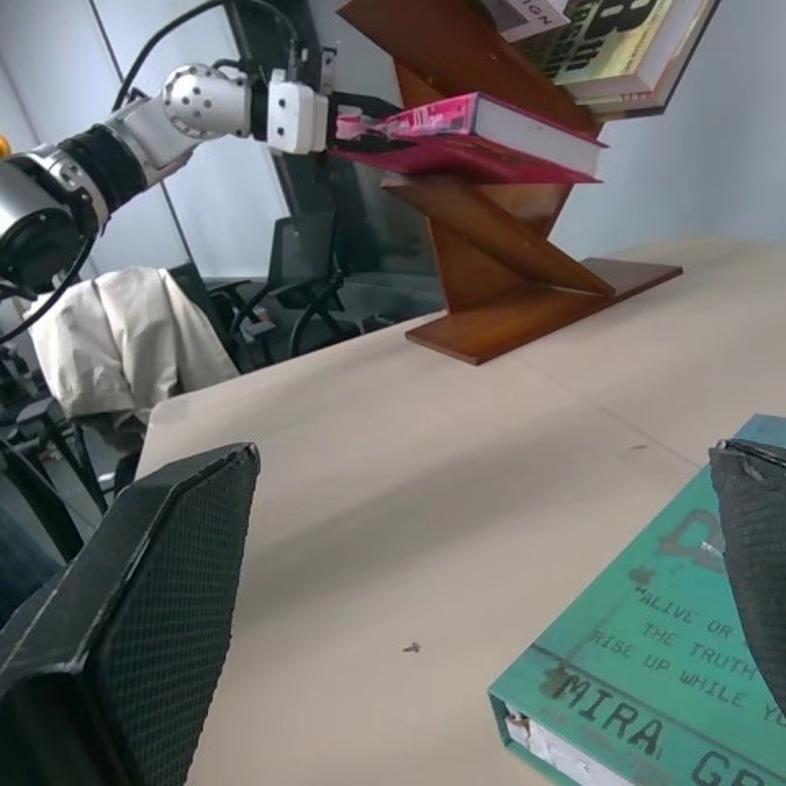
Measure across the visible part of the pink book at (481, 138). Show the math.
True span ≈ 20.0 cm
Edges: (369, 126), (600, 151)
Span in the image = √((600 - 369)² + (151 - 126)²) = 232 px
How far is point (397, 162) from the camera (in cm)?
57.4
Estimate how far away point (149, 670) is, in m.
0.063
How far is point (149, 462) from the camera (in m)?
0.651
